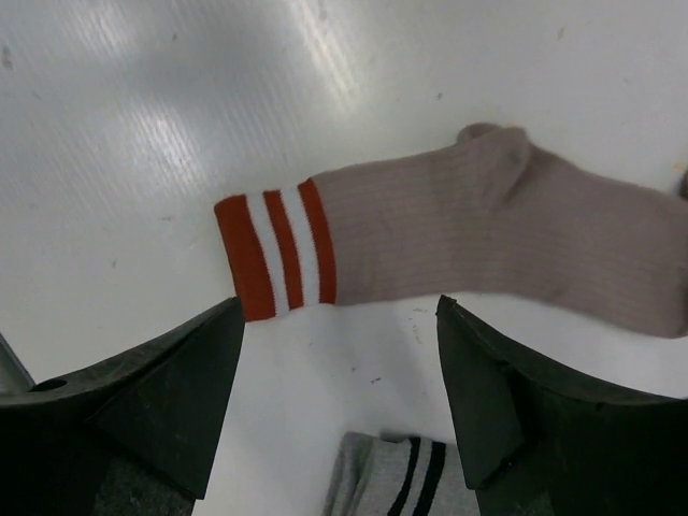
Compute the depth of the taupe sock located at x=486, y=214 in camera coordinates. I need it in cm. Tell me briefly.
23.9 centimetres.
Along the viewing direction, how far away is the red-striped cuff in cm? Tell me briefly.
Depth: 23.3 centimetres.
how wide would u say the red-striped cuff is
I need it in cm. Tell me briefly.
Probably around 5.6 centimetres.
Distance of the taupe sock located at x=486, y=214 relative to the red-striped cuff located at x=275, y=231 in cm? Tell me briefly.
roughly 11.9 centimetres
